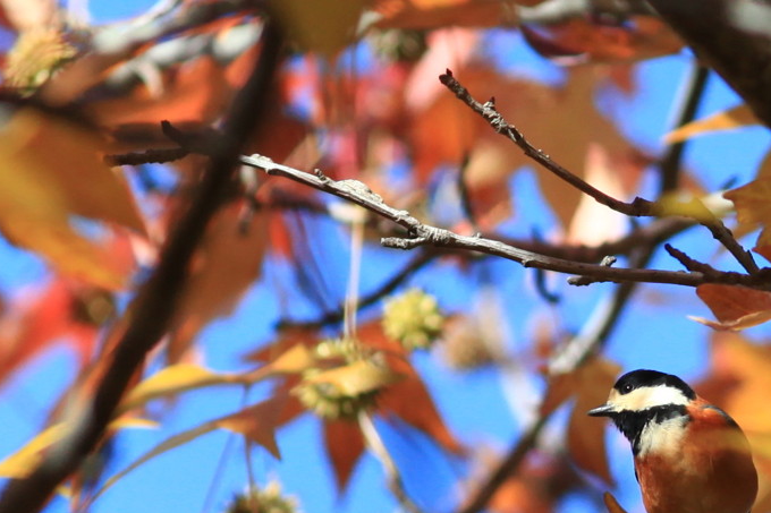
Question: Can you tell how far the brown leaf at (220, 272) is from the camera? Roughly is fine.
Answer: around 72 centimetres

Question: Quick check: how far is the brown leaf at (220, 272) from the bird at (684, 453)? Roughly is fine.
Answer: around 23 centimetres

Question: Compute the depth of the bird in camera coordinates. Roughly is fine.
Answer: around 67 centimetres

